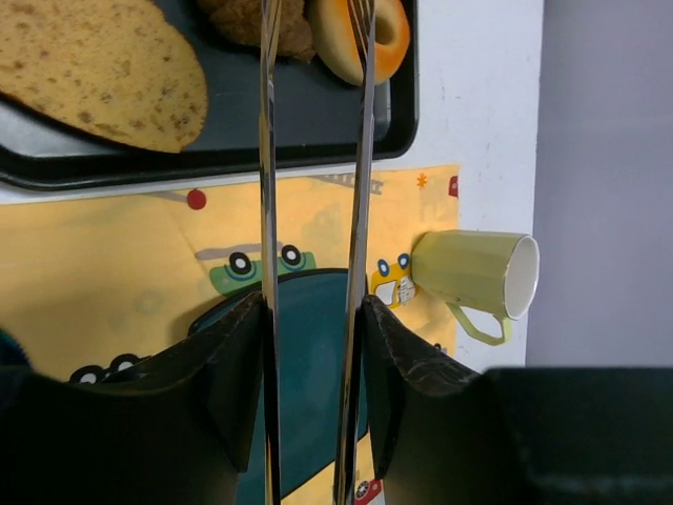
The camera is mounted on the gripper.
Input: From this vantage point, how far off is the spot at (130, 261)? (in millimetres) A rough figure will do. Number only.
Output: 249
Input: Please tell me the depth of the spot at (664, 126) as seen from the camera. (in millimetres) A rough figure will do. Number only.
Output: 582
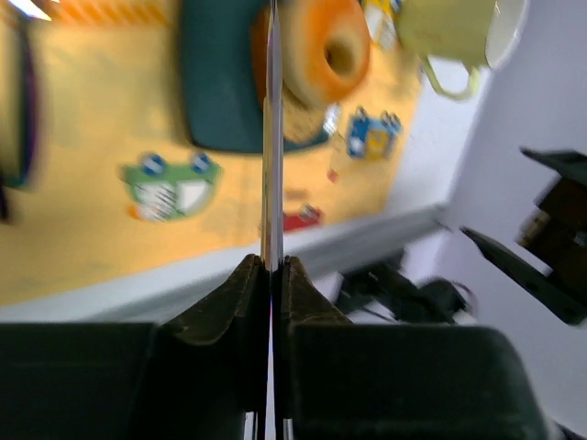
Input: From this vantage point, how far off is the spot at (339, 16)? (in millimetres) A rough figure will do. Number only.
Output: 260
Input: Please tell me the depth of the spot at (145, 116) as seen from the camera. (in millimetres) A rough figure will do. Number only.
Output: 264
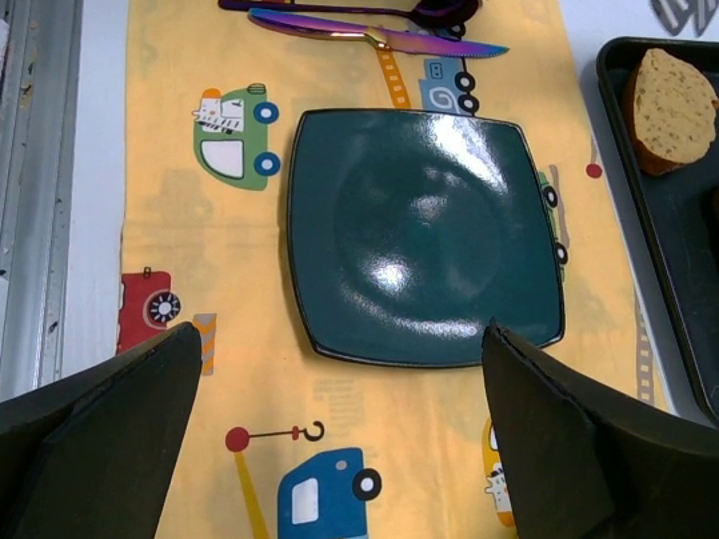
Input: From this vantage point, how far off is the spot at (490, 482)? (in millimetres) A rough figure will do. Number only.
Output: 319
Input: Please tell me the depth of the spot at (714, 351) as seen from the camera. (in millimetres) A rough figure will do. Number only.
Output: 386
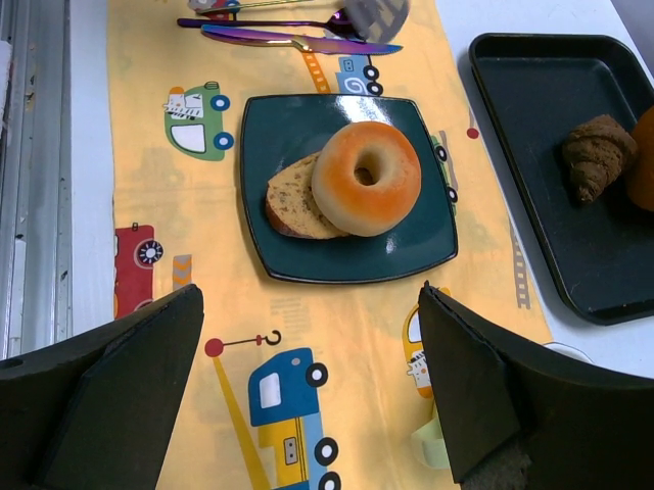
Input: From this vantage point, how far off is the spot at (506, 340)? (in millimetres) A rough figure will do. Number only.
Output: 93
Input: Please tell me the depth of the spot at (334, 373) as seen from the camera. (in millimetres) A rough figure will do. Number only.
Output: 312
